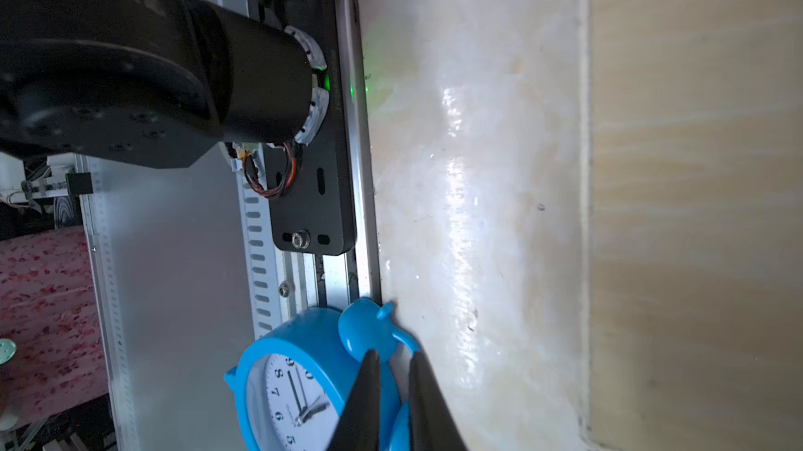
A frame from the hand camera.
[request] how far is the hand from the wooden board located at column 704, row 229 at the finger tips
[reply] 118 millimeters
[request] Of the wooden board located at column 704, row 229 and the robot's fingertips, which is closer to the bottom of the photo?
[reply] the robot's fingertips
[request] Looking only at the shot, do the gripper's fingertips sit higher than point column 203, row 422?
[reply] yes
